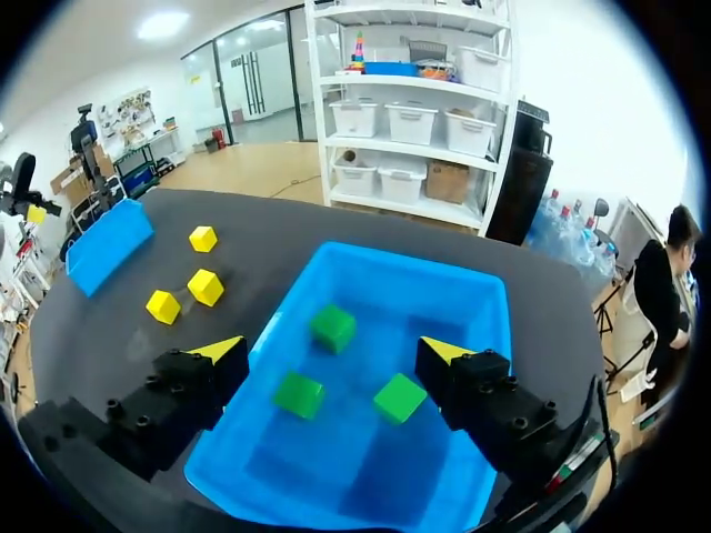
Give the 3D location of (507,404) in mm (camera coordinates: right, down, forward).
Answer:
(49, 43, 47)

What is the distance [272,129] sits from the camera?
9.977ft

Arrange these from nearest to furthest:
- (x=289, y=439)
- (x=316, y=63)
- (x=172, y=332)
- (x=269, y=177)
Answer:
1. (x=289, y=439)
2. (x=172, y=332)
3. (x=316, y=63)
4. (x=269, y=177)

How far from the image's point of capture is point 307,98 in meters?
2.602

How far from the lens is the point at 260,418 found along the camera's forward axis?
14.5cm

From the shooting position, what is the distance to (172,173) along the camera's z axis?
288.5cm

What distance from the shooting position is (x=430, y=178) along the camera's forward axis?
1348 mm

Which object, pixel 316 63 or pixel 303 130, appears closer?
pixel 316 63

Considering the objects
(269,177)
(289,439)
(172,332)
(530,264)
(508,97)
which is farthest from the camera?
(269,177)

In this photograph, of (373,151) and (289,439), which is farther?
(373,151)

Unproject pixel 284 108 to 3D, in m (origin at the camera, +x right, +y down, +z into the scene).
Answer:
(-0.801, -2.151, 2.776)

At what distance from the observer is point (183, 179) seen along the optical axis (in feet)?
8.422

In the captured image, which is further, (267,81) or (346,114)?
(267,81)

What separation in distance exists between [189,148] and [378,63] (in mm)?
3806

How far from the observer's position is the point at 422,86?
0.905 metres

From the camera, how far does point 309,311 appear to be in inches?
7.81

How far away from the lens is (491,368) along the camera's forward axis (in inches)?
2.41

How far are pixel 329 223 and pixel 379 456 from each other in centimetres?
31.4

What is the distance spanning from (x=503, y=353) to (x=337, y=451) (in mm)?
144

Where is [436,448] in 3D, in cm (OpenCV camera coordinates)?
(7.6, 15.2, 13.2)

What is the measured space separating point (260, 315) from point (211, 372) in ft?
0.585

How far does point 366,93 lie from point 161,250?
5.567ft

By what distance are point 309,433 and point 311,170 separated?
7.742 feet
